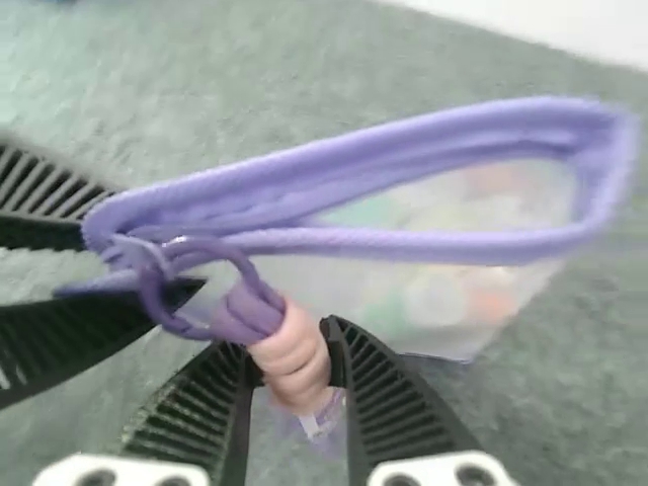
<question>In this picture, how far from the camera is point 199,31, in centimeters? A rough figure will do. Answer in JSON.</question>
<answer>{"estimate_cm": 44}</answer>
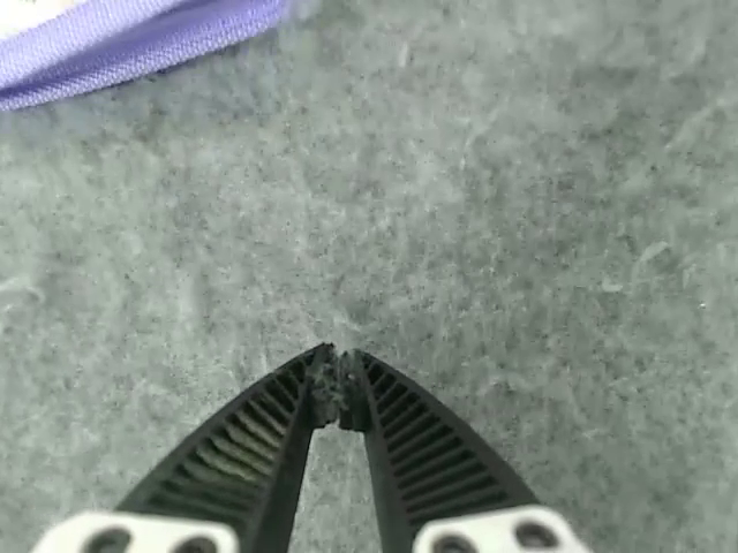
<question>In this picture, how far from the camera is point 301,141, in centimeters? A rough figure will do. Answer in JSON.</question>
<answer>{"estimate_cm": 15}</answer>
